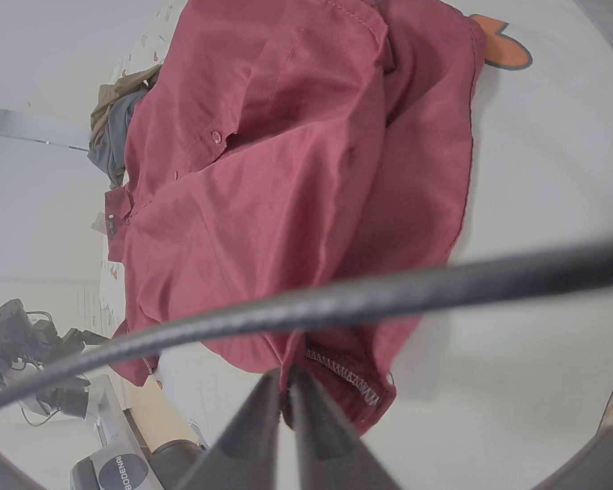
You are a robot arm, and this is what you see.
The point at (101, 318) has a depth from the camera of 72.8 inches.
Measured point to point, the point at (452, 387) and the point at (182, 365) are 11.0 inches apart.
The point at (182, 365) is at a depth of 9.4 inches.
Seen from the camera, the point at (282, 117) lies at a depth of 5.6 inches.
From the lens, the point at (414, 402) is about 3.6 inches away.
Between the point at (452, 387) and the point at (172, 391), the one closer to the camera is the point at (452, 387).
